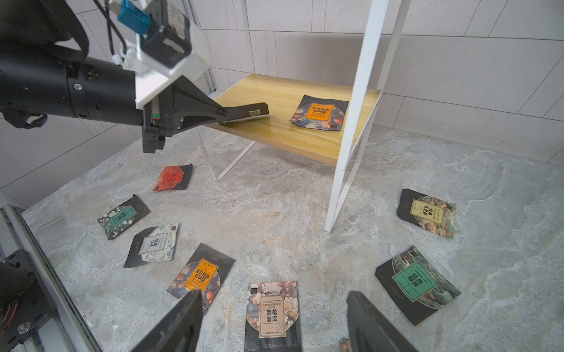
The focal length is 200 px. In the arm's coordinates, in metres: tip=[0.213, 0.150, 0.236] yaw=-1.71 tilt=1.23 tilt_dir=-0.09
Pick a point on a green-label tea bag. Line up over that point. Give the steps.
Green-label tea bag: at (250, 111)
Spot straight below the gripper: below the picture
Offset right in the picture ≈ -0.046 m
Offset up in the picture ≈ 0.273 m
Picture right, in the arm's axes = (cos(yaw), sin(yaw)) = (cos(-1.71), sin(-1.71)) = (-0.139, -0.990)
Picture up, in the arm's axes = (-sin(yaw), cos(yaw)) = (0.990, -0.139)
Move = offset right * picture right + offset up * picture up = -0.046 * (-0.139, -0.990) + 0.273 * (0.990, -0.139) = (0.277, 0.008) m
Goal = tip + move = (0.213, 0.150) + (0.277, 0.008) = (0.490, 0.158) m
Length of the move = sqrt(0.277^2 + 0.008^2) = 0.277 m
Already lined up (within 0.02 m)? 0.277 >= 0.02, so no
